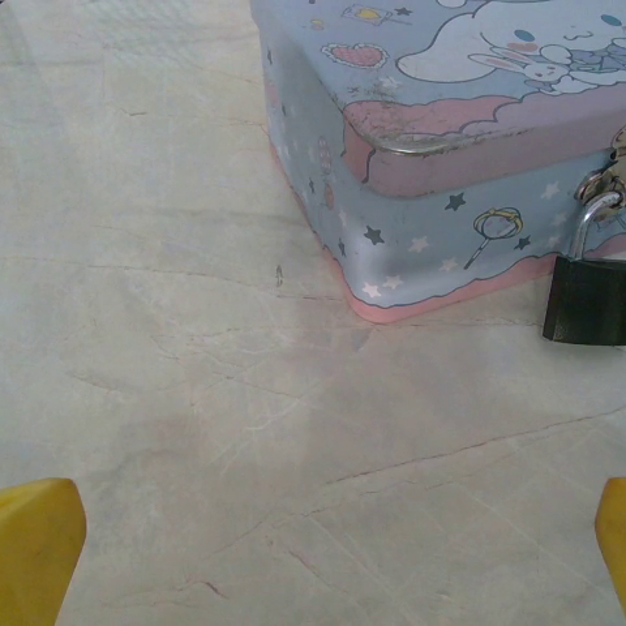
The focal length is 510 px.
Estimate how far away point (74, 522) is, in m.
0.091
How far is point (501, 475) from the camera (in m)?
0.150
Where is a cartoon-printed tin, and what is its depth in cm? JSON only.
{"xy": [442, 127], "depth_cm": 13.1}
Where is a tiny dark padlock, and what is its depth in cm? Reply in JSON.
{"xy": [599, 296], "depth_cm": 16.5}
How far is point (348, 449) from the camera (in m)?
0.155
